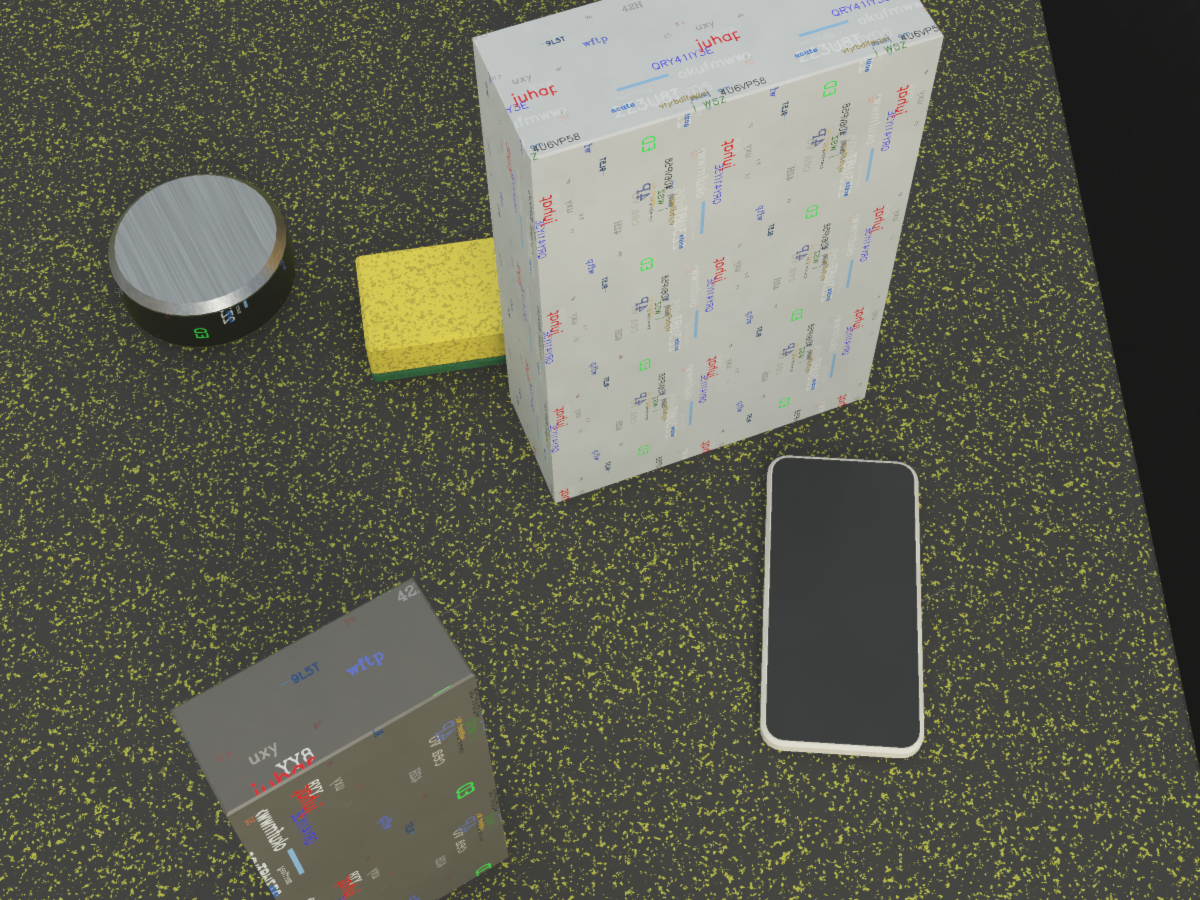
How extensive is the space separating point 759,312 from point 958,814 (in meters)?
0.223

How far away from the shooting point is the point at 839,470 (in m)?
0.791

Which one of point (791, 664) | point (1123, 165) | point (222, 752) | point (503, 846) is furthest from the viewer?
point (1123, 165)

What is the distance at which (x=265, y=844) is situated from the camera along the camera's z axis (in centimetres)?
56.0

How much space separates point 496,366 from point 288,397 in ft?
0.327

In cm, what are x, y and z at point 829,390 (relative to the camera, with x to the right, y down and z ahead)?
(10.6, -2.7, 80.1)

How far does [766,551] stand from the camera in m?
0.772

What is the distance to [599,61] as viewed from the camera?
24.04 inches

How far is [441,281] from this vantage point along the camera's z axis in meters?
0.824

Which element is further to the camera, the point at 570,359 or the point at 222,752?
the point at 570,359

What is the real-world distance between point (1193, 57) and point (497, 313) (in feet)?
2.188

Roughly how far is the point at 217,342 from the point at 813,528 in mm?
297

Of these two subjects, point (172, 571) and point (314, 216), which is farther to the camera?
point (314, 216)

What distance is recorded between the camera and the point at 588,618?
0.764m

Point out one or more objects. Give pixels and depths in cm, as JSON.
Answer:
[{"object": "can", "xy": [202, 260], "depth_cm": 82.3}, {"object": "box", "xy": [355, 758], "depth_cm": 54.8}]

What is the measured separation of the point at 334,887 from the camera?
624 millimetres

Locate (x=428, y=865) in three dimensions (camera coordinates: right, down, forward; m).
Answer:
(-0.065, 0.158, 0.662)

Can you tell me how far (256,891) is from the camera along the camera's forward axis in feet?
2.308
